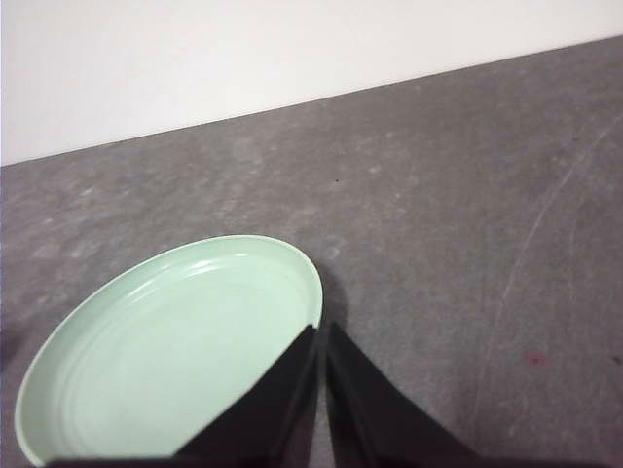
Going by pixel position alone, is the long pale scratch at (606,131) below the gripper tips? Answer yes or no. no
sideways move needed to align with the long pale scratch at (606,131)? 0.267 m right
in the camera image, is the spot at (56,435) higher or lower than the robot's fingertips lower
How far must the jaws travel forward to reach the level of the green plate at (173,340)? 0.162 m
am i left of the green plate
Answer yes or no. no
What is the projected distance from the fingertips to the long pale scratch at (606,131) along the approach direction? 0.311 m
